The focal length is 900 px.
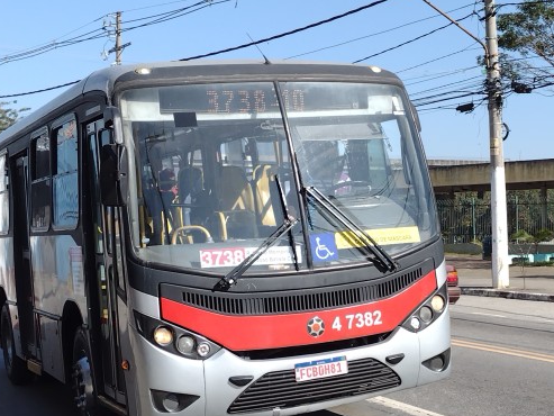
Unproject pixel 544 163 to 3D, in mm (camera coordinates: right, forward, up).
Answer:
(11650, 39619, 1931)

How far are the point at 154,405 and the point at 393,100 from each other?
2.96 meters

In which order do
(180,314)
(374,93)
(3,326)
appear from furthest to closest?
(3,326) > (374,93) > (180,314)

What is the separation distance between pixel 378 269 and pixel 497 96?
16.9 meters

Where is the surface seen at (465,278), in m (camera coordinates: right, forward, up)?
(5.66, 27.14, -2.11)

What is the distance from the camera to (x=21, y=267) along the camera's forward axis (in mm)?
9401

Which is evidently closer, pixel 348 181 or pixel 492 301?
pixel 348 181

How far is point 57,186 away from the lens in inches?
308

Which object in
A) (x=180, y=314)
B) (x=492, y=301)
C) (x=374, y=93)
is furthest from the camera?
(x=492, y=301)

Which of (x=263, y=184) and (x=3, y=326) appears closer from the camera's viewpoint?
(x=263, y=184)

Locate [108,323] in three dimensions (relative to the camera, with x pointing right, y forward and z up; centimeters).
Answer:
(-122, 650, -83)

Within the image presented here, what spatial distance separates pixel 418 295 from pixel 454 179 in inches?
1508

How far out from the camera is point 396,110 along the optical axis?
699 centimetres

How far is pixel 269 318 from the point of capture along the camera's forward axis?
5878mm

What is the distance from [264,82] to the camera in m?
6.58

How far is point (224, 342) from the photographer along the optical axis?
579 cm

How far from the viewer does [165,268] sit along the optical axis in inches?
231

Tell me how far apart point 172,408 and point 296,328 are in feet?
3.12

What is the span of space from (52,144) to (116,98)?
200 cm

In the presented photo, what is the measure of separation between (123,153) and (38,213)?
2.91 m

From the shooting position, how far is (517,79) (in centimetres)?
3040

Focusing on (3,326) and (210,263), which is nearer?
(210,263)

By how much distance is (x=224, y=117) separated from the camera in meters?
6.41
